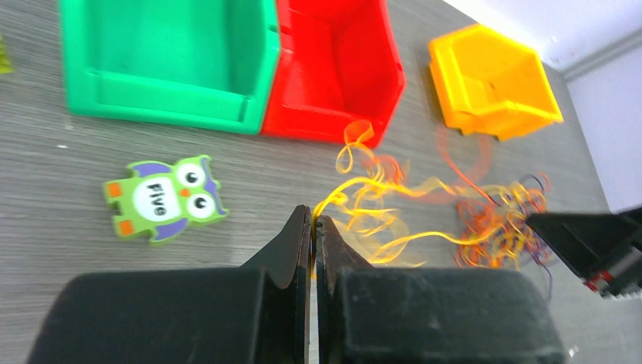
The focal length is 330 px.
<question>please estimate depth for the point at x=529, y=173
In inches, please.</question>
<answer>20.4 inches</answer>
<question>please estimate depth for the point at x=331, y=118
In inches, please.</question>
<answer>11.0 inches</answer>
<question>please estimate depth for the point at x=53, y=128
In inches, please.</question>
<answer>8.3 inches</answer>
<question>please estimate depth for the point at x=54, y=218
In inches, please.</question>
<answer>7.7 inches</answer>
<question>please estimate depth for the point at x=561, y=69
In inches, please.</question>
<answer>30.7 inches</answer>
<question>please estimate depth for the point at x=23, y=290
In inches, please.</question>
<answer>7.0 inches</answer>
